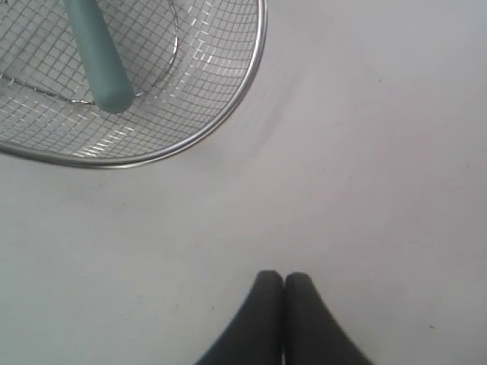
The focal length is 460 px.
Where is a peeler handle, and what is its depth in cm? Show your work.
Pixel: (111, 90)
Endpoints: (78, 51), (111, 38)
Size in the image = sqrt((111 - 78)^2 + (51 - 38)^2) = 35 px
Actual size: about 2.2 cm
Depth = focal length * actual size / size in the image = 460 * 2.2 / 35 = 28.9 cm
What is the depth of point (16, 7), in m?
0.298
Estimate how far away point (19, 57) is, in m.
0.298
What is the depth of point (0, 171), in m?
0.298
